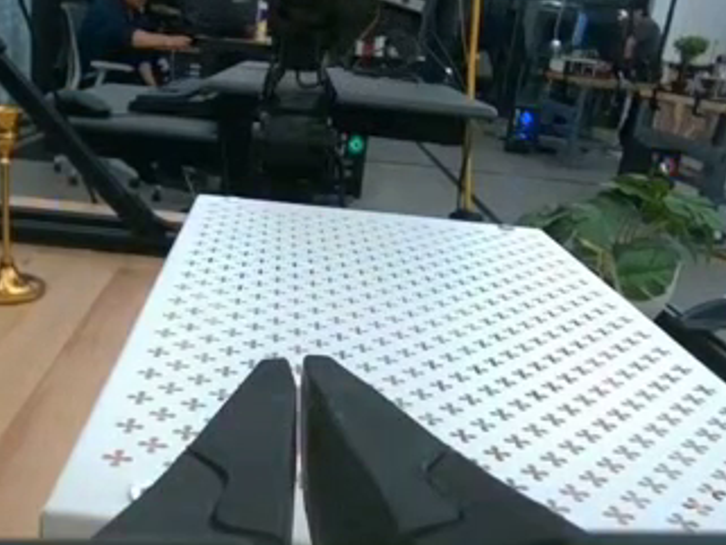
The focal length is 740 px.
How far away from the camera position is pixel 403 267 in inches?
14.44

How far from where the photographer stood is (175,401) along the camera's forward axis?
0.712 feet

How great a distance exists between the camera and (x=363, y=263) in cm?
36.4

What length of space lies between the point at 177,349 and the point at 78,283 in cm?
45.3

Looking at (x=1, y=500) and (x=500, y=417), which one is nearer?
(x=500, y=417)

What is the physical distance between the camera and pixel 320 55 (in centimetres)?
65.6

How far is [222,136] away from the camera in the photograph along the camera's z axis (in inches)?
42.22

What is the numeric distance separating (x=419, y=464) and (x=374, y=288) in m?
0.260

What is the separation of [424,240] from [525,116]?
463.0 centimetres

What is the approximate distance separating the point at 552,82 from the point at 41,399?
15.525ft

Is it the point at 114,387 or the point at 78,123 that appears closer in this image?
the point at 114,387

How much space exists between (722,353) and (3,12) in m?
0.748

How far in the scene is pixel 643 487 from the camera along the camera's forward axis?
0.214 m

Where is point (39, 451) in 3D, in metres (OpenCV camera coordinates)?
(-0.189, 0.106, 0.405)

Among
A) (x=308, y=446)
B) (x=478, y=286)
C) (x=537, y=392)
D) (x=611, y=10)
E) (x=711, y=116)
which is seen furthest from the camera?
(x=611, y=10)

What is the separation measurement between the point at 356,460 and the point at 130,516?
0.083 feet

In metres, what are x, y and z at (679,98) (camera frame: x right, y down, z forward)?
(1.699, -0.956, 4.340)

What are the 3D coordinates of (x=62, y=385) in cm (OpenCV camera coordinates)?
(-20.6, 7.8, 47.7)

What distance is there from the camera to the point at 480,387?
0.256 metres

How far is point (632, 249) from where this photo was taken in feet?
2.283

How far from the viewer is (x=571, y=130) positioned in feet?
15.836

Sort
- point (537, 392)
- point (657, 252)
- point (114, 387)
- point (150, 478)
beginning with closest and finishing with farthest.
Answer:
point (150, 478), point (114, 387), point (537, 392), point (657, 252)
